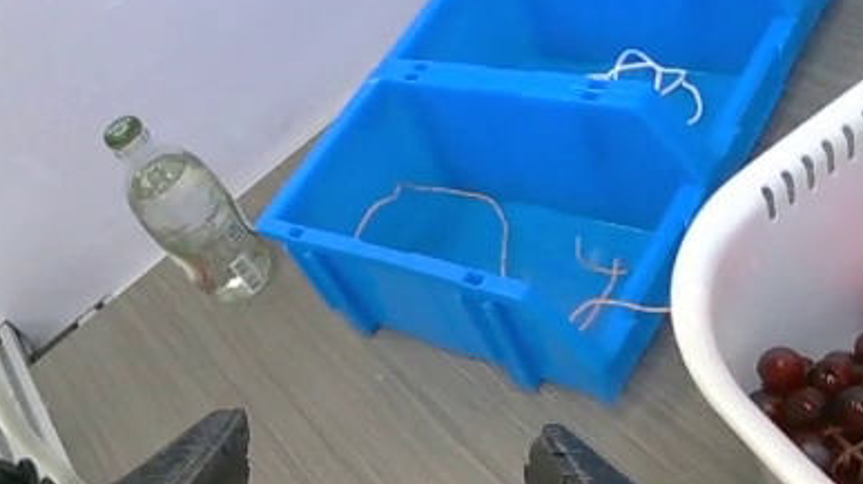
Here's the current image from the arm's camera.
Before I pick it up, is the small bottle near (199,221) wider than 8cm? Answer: no
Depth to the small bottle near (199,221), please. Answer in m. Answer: about 0.63m
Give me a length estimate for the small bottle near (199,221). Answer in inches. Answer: about 7in
